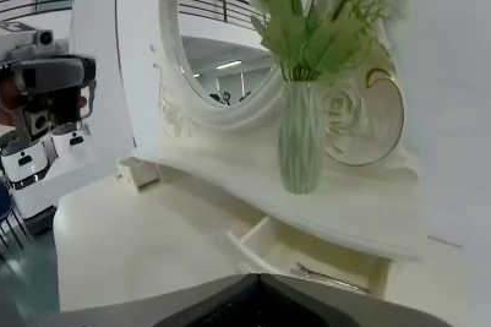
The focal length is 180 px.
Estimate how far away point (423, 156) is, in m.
0.20
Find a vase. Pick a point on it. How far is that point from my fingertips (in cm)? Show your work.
Where the fingertips would meet: pixel (250, 266), depth ~ 10.7 cm
Vase: pixel (300, 139), depth ~ 19.1 cm
Ahead = object depth - fingertip depth = 19.1 - 10.7 = 8.4 cm
Right of the fingertips ~ 4.8 cm
Down from the fingertips ~ -9.6 cm
Straight-line distance = sqrt(ahead**2 + right**2 + down**2) = sqrt(8.4**2 + 4.8**2 + (-9.6)**2) = 13.6 cm
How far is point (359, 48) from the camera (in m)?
0.15
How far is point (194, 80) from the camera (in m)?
0.44
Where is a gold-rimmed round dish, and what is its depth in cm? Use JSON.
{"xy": [371, 120], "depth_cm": 21.2}
